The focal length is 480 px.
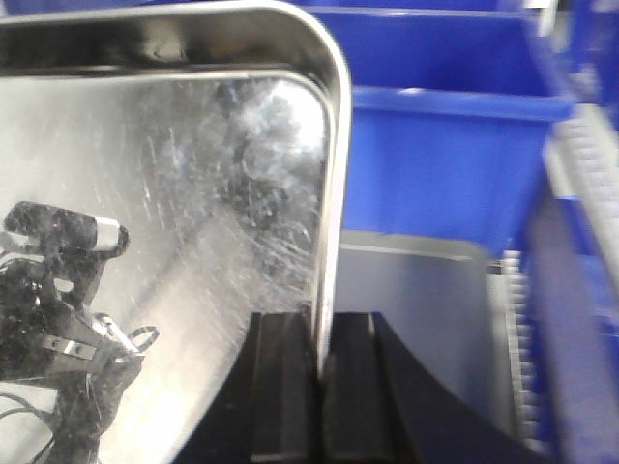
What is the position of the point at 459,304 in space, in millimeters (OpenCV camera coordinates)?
(135, 80, 431)

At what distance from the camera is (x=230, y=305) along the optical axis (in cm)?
15.4

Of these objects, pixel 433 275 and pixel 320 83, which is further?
pixel 433 275

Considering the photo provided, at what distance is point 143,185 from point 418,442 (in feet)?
0.41

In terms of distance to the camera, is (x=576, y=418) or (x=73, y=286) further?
(x=576, y=418)

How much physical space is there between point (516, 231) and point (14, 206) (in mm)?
388

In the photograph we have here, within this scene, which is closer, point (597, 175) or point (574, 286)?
point (574, 286)

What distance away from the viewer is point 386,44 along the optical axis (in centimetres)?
74.0

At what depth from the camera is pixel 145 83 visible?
0.16 metres

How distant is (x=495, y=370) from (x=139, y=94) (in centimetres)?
36.5

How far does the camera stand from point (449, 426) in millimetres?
72

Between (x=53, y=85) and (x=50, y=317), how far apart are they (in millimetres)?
84

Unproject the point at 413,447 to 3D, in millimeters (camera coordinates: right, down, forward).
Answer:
(14, 33, 68)

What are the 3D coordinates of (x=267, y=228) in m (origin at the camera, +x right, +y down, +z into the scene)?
(-0.014, 0.004, 0.151)

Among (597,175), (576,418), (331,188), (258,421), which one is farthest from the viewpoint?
(597,175)

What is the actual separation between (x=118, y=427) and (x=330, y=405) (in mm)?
106

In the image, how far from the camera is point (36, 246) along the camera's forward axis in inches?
6.72

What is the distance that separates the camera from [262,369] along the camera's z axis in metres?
0.09

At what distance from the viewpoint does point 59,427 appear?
6.36 inches

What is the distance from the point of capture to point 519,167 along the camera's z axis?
1.310 ft

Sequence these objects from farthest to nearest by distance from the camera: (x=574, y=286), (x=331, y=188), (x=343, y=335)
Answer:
(x=574, y=286) > (x=331, y=188) > (x=343, y=335)

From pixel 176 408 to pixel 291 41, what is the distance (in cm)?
12.6

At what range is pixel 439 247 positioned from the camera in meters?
0.44
